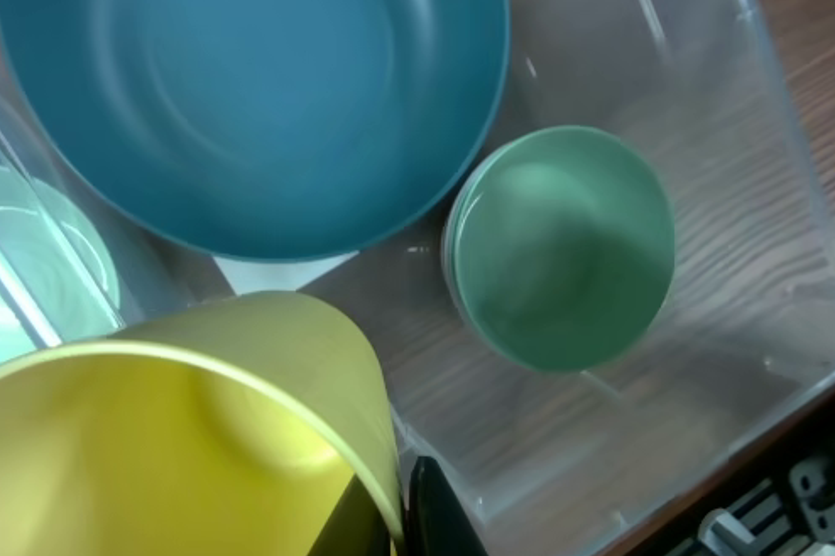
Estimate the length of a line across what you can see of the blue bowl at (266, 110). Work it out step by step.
Real size ≈ 19.6 cm
Edges: (41, 121), (491, 121)
Size in pixels = 491 - 41 = 450 px
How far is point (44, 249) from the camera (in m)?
0.28
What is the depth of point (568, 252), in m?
0.32
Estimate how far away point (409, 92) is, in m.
0.29
